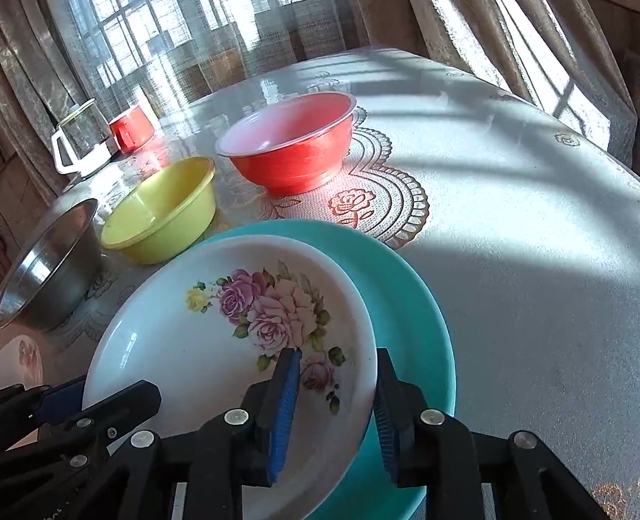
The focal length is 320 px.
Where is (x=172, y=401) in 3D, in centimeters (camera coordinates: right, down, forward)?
(-7.6, 7.1, 13.6)

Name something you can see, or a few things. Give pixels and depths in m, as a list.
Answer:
- teal plate (417, 304): 0.132 m
- tablecloth (570, 249): 0.141 m

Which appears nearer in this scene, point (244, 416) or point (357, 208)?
point (244, 416)

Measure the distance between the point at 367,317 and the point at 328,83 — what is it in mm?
480

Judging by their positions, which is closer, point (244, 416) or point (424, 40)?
point (244, 416)

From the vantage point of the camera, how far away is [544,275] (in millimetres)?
136

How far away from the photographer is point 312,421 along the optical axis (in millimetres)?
114

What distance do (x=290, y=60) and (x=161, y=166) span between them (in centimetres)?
75.9

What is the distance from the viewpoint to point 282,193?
0.806 feet

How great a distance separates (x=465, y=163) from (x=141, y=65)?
116.8cm

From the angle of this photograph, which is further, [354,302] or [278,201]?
[278,201]

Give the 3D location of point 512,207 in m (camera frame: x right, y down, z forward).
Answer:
(0.125, -0.035, 0.175)

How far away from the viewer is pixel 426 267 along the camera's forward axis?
0.162m

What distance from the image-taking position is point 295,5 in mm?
794

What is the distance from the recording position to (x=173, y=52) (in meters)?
0.870

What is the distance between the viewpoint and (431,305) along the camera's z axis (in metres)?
0.128

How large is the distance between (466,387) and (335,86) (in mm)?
469

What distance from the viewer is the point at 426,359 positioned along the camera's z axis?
0.115m
